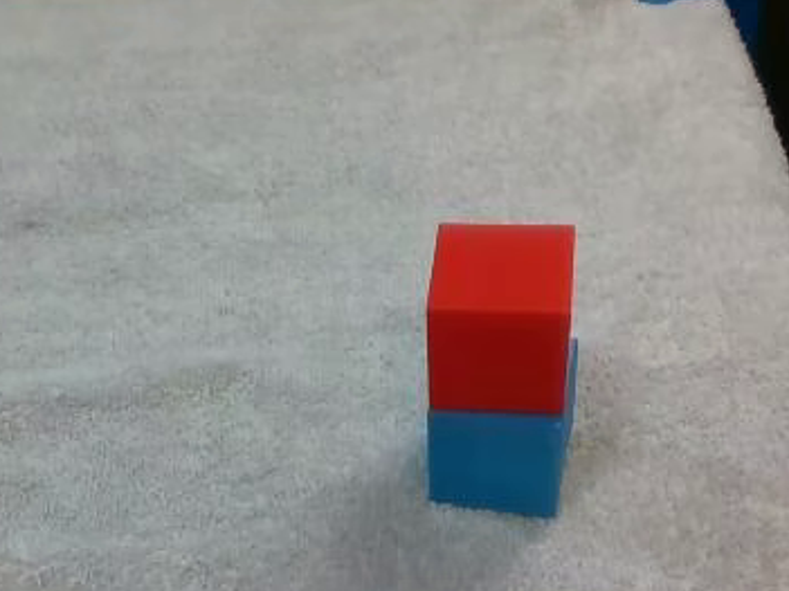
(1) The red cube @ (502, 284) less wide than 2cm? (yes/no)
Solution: no
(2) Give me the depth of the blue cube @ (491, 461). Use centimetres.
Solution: It's roughly 40.8cm from the lens.
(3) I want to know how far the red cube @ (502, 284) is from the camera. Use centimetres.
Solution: Depth: 37.7cm.
